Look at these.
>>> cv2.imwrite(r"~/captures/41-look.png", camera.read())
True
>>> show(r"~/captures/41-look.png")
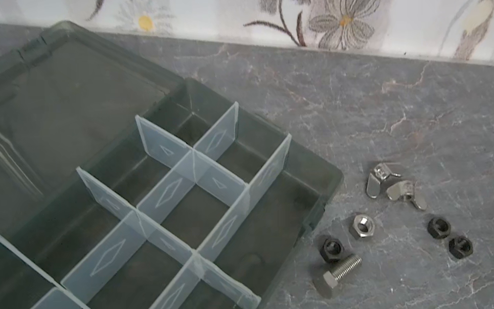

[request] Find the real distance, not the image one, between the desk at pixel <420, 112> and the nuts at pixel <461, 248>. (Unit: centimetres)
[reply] 18.8
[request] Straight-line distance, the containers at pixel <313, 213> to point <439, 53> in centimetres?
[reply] 41.6
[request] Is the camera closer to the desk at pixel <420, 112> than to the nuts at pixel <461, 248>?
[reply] no
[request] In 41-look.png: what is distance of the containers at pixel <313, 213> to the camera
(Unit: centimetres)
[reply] 30.6
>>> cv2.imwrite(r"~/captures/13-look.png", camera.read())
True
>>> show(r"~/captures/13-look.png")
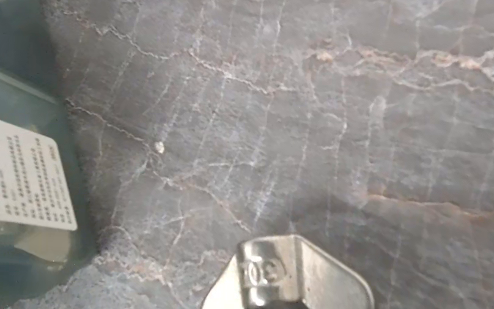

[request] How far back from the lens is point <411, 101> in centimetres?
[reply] 11.3
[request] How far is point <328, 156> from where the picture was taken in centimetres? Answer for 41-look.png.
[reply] 40.4
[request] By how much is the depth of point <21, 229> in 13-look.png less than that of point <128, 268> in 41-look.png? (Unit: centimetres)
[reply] 18.7
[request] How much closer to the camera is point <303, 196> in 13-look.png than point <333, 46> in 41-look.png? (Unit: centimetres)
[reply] 43.1
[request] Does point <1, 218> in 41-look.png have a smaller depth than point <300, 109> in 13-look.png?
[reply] no
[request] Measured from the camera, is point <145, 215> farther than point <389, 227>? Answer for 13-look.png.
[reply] yes
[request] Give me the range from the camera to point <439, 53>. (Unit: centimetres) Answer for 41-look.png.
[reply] 56.0
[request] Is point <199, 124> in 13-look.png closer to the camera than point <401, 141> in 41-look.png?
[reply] yes
